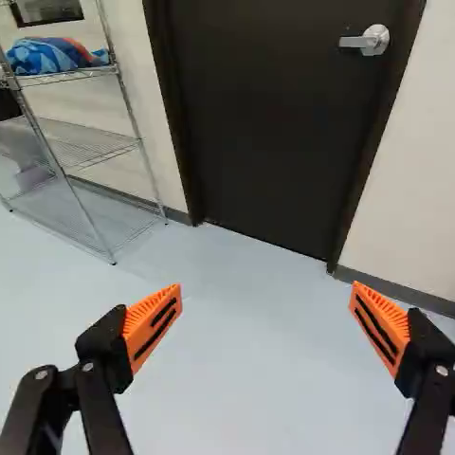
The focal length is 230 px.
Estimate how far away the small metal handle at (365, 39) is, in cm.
66.2
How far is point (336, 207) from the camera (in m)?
1.076
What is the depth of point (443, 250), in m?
0.911
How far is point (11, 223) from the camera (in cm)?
154.6
